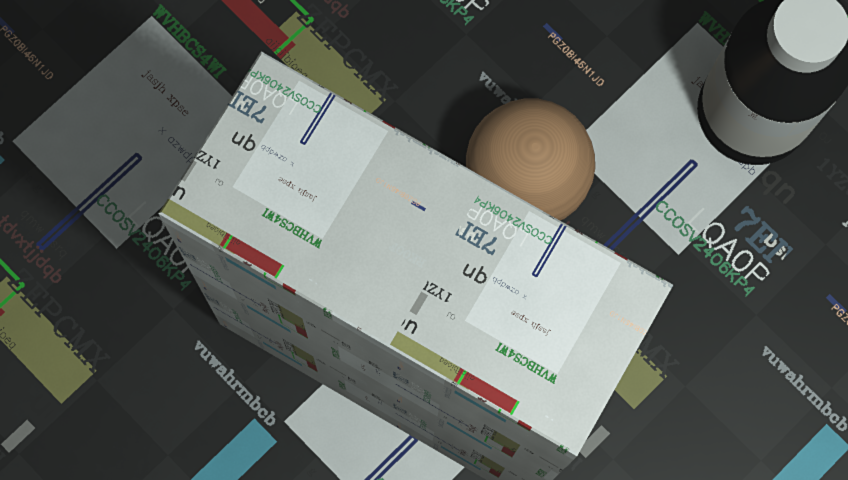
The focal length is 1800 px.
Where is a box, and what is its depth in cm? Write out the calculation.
Location: (406, 278)
Edges: (191, 162), (608, 398)
Apparent size = sqrt((608 - 191)**2 + (398 - 162)**2) = 479 px
True size ~ 15.7 cm
Depth = focal length * true size / apparent size = 1800 * 15.7 / 479 = 59.0 cm
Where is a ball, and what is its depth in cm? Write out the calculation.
Location: (535, 154)
Edges: (483, 119), (592, 181)
Apparent size = sqrt((592 - 483)**2 + (181 - 119)**2) = 125 px
True size ~ 5.4 cm
Depth = focal length * true size / apparent size = 1800 * 5.4 / 125 = 77.8 cm
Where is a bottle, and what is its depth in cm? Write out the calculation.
Location: (775, 79)
Edges: (727, 40), (826, 111)
Apparent size = sqrt((826 - 727)**2 + (111 - 40)**2) = 122 px
True size ~ 5.0 cm
Depth = focal length * true size / apparent size = 1800 * 5.0 / 122 = 73.8 cm
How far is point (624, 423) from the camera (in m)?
0.794
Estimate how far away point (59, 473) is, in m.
0.786
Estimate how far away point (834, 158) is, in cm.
82.2
